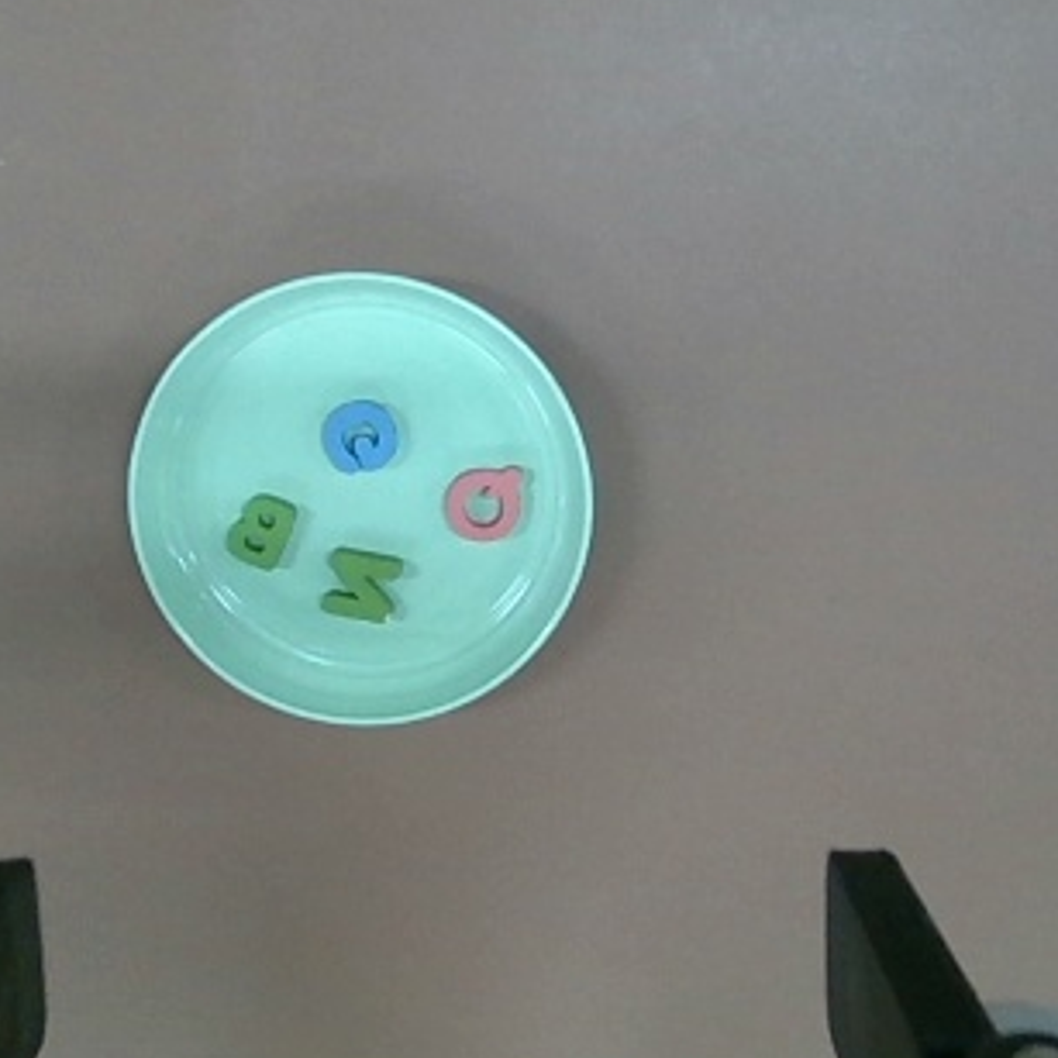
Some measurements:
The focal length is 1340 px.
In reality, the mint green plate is 8 inches wide.
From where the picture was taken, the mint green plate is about 23 inches away.
